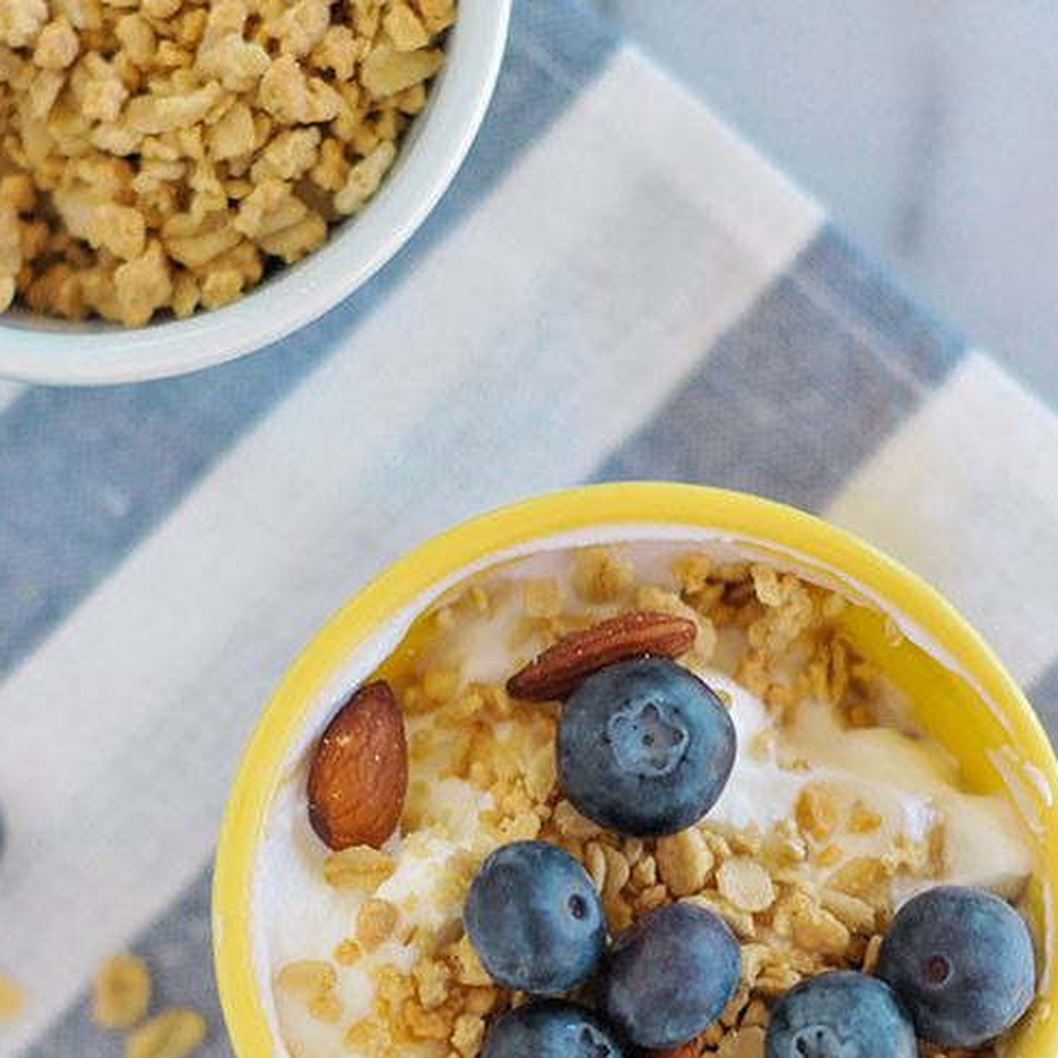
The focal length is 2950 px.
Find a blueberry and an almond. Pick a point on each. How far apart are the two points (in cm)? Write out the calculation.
Blueberry: pixel (644, 746), depth ≈ 30.6 cm
Almond: pixel (598, 650), depth ≈ 31.8 cm
Offset in the image plane ≈ 1.1 cm
Depth offset = 31.8 - 30.6 = 1.2 cm
Distance = sqrt(offset in the image plane^2 + depth offset^2) = sqrt(1.1^2 + 1.2^2) = 1.6 cm
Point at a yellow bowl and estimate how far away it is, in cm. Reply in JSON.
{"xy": [941, 711], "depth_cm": 33.7}
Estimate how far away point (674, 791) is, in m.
0.307
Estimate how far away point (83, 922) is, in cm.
36.9
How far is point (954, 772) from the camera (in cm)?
33.9
